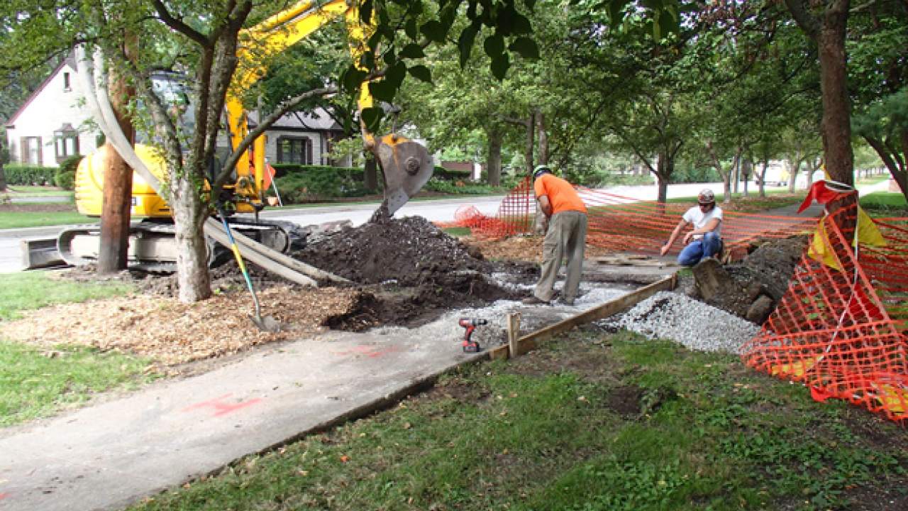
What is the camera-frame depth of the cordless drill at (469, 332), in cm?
574.6
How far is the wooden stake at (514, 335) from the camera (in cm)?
566.0
